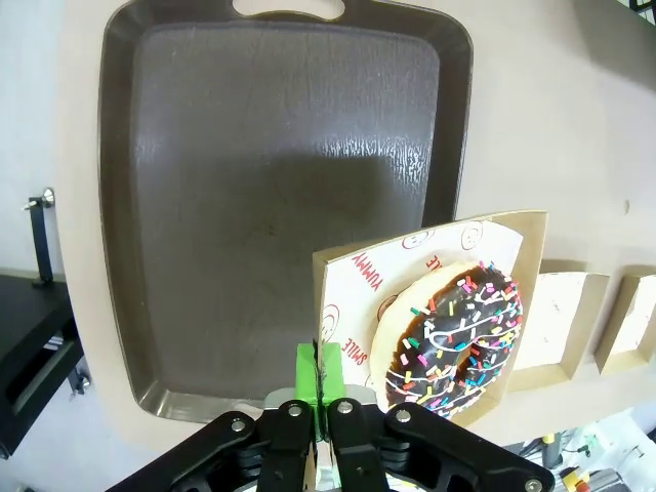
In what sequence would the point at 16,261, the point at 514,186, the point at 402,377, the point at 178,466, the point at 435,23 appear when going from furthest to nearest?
the point at 16,261, the point at 514,186, the point at 435,23, the point at 402,377, the point at 178,466

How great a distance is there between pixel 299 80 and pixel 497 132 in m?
0.177

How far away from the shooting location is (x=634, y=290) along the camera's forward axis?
0.340 meters

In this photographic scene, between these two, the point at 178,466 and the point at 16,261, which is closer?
the point at 178,466

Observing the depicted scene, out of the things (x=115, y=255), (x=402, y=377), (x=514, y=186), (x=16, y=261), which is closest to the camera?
(x=402, y=377)

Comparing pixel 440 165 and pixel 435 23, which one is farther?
pixel 440 165

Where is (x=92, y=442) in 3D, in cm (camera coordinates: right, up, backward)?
(-117.9, -96.0, -142.2)

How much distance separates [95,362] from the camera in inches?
13.40

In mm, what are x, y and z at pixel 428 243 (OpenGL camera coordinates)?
(44, 3, -158)

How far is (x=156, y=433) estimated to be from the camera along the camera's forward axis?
1.237 ft

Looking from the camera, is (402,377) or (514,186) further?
(514,186)

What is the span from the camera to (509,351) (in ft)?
0.577

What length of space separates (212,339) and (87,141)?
216 mm

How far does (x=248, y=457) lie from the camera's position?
0.294ft

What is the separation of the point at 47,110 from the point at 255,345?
4.012 feet

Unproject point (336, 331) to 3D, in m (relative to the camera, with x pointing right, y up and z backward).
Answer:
(0.004, -0.034, -0.155)

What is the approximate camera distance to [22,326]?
822 mm

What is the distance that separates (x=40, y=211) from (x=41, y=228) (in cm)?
5.9

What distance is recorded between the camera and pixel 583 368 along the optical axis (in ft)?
1.337

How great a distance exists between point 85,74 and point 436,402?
35.7 centimetres

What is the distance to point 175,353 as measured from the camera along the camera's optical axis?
338 mm

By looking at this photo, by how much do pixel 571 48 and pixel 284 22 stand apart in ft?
0.902

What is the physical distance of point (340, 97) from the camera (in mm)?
274
